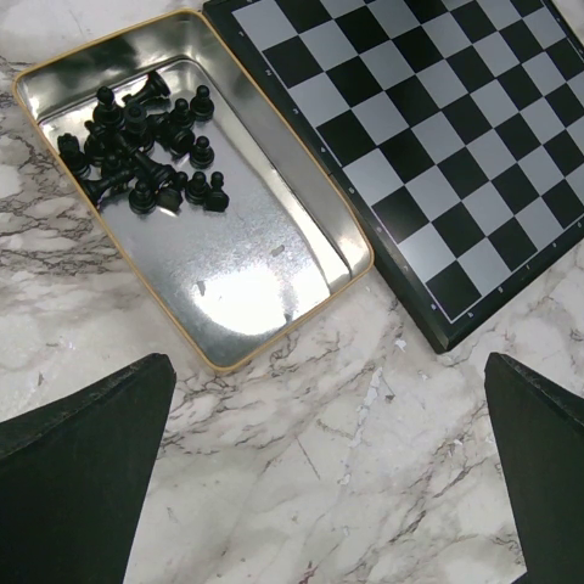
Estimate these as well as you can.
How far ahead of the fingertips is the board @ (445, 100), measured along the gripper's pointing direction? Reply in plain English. Approximately 28.5 cm.
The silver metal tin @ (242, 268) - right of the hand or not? no
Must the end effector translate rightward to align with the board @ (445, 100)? yes
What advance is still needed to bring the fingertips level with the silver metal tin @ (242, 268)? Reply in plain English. The silver metal tin @ (242, 268): 14.8 cm.
